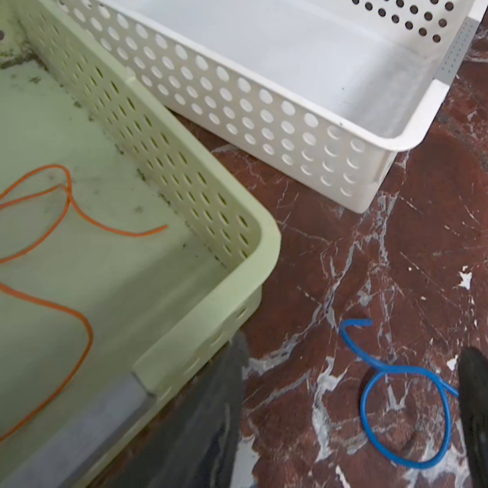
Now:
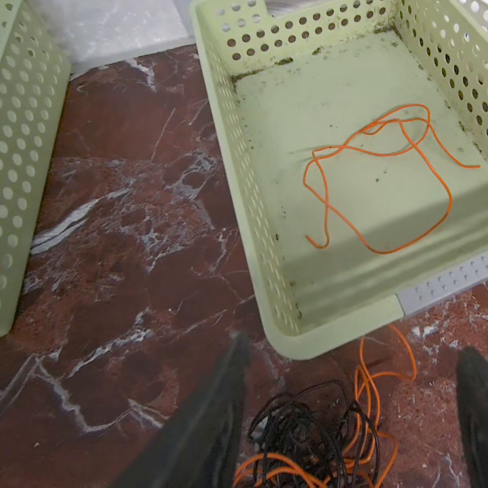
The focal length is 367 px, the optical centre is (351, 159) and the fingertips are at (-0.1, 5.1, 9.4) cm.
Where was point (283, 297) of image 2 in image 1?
out of view
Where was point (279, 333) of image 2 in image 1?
out of view
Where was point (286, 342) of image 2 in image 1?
out of view
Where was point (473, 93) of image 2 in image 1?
[128, 131]
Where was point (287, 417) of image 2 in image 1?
out of view
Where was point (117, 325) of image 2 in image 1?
out of view
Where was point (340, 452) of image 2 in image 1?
out of view
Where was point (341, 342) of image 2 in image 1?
out of view
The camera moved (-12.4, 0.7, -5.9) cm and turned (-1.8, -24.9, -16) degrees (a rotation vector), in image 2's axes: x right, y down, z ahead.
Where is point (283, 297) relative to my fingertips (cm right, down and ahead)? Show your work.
Match in image 1: out of view, so can't triangulate
Estimated depth: about 23.1 cm
Right of the camera: about -4.3 cm
Down from the camera: about 8.1 cm
From the fingertips = (right, down, depth) - fingertips = (-4.3, 8.1, 23.1) - (-0.1, 5.1, 9.4) = (-4.2, 3.0, 13.7) cm
If I closed now, would that point be between the fingertips? no
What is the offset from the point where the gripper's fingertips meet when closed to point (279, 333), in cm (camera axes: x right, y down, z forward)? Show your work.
Match in image 1: out of view, so can't triangulate
Estimated depth: about 17.6 cm
Right of the camera: about -3.5 cm
Down from the camera: about 7.8 cm
From the fingertips = (right, down, depth) - fingertips = (-3.5, 7.8, 17.6) - (-0.1, 5.1, 9.4) = (-3.4, 2.7, 8.2) cm
If I closed now, would that point be between the fingertips? no
